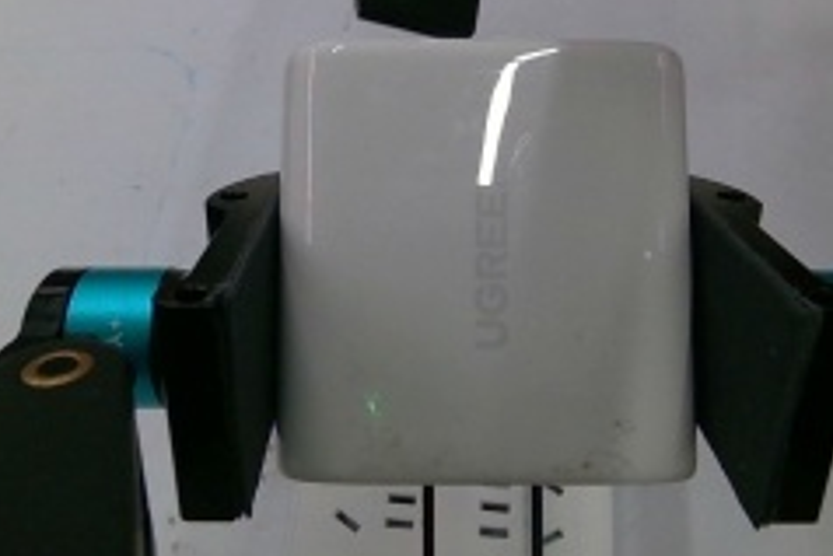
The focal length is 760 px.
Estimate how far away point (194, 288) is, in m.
0.075
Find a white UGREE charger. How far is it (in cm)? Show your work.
Location: (484, 176)
Edge pixels: (285, 262), (687, 262)
Span in pixels = 687 - 285 = 402 px
True span: about 4.7 cm
Depth = focal length * true span / span in pixels = 760 * 4.7 / 402 = 8.9 cm
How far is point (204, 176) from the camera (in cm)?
30.5
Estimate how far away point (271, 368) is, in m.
0.089
